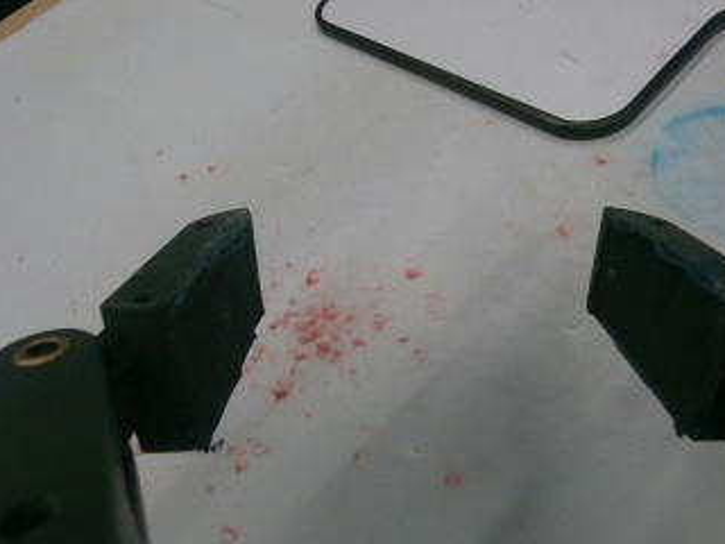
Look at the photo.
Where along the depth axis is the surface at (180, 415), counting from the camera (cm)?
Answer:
8.0
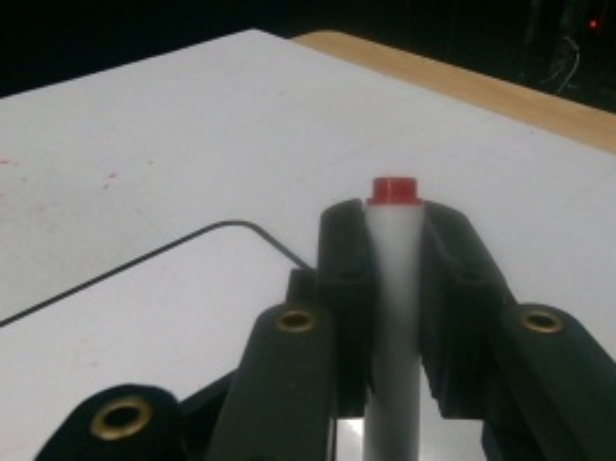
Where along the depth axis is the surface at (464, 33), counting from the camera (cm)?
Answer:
145.0
